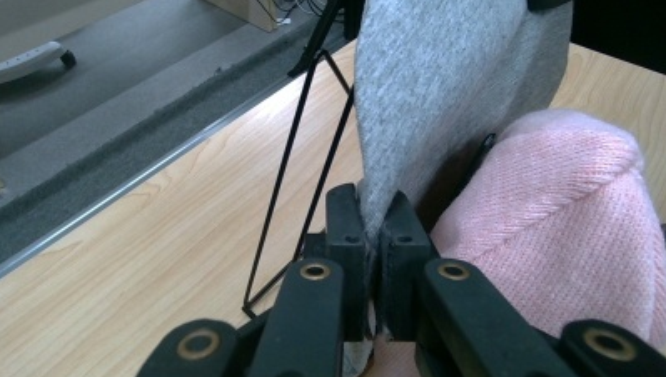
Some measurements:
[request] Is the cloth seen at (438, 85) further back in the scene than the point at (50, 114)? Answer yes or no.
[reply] no
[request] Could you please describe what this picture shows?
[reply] A black gripper is pinching a piece of grey fabric above a light wood-grain table, next to a pink knitted item and a black wire frame.
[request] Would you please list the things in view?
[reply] Black gripper, grey fabric, pink knitted item, black wire frame, wooden table, grey carpet, cables
